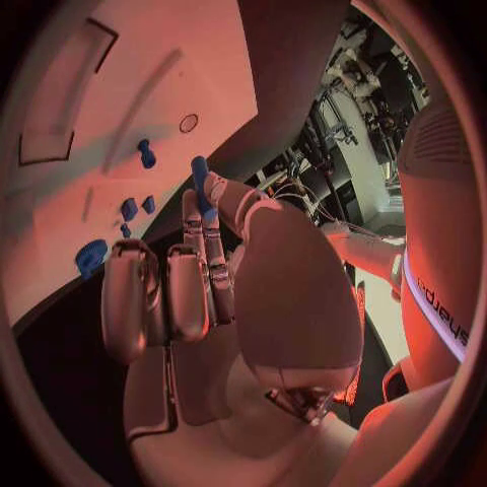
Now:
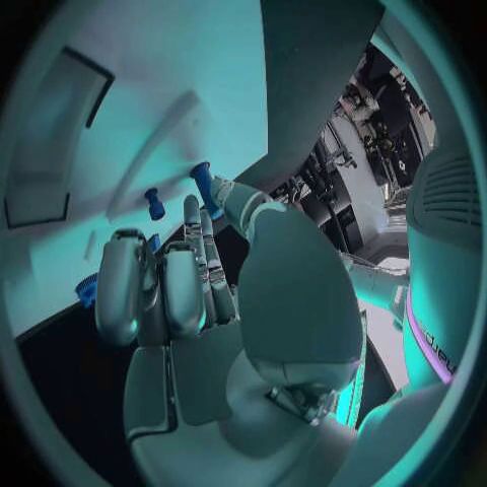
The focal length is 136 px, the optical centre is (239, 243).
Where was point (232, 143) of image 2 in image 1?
[220, 99]
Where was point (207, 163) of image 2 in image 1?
[195, 116]
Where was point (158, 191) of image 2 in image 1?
[150, 142]
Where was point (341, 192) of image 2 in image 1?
[341, 168]
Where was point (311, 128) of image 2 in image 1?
[303, 91]
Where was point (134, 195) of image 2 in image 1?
[128, 146]
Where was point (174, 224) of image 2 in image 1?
[168, 188]
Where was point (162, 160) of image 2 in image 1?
[153, 111]
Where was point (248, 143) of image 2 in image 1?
[235, 100]
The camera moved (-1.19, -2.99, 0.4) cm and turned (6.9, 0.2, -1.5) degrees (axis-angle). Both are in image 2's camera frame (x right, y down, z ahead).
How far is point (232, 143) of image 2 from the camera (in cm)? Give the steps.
Same point in image 1: (220, 99)
Lens distortion: too large to triangulate
Estimated depth ≈ 13.0 cm
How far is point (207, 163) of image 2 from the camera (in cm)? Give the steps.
Same point in image 1: (195, 116)
Lens distortion: too large to triangulate
Estimated depth ≈ 12.2 cm
